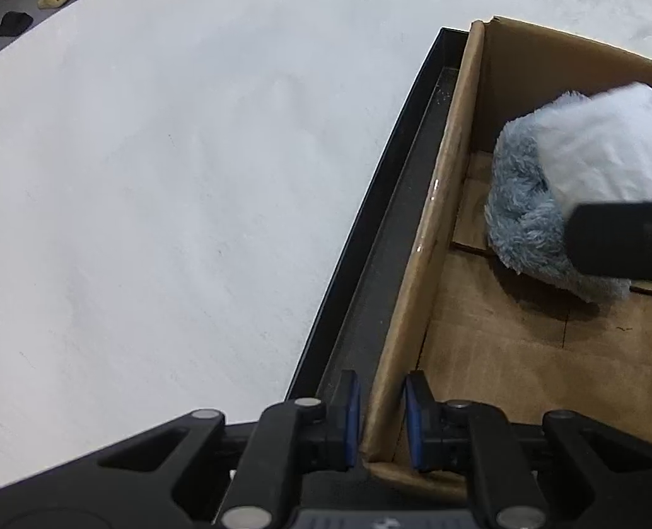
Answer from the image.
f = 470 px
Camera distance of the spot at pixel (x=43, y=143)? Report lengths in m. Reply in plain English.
The estimated depth of the spot at pixel (x=43, y=143) from the camera is 0.365 meters.
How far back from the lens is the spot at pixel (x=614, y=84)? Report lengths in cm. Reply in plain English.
In this image, the depth of the spot at pixel (x=614, y=84) is roughly 18.5 centimeters.
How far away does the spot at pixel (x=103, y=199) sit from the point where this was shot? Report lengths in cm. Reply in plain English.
The camera sees the spot at pixel (x=103, y=199) at a depth of 31.5 centimeters.
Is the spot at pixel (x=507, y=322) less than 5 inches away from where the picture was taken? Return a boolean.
False
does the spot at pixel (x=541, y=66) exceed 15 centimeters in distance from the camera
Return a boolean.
True
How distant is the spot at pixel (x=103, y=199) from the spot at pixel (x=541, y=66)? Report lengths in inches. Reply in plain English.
The spot at pixel (x=541, y=66) and the spot at pixel (x=103, y=199) are 11.7 inches apart.
